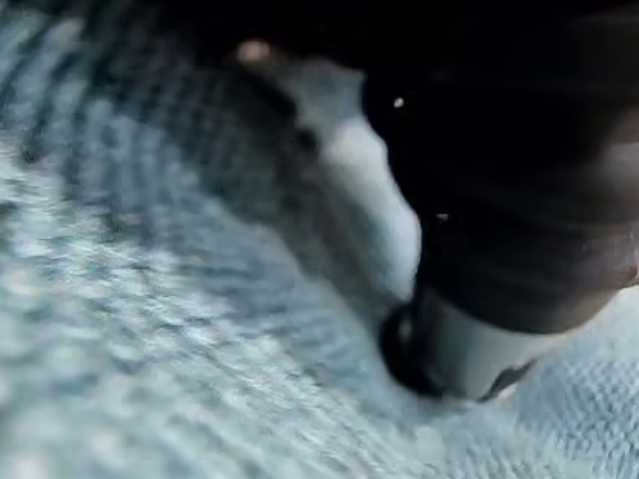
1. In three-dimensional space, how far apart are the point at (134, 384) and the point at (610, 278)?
6.5 centimetres
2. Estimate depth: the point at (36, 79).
7.1 centimetres
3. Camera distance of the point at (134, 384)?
6.0 centimetres
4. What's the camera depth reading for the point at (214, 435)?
6.5 centimetres
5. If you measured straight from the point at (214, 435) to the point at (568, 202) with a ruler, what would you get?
5.6 centimetres
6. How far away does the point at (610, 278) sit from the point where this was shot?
6.8 centimetres
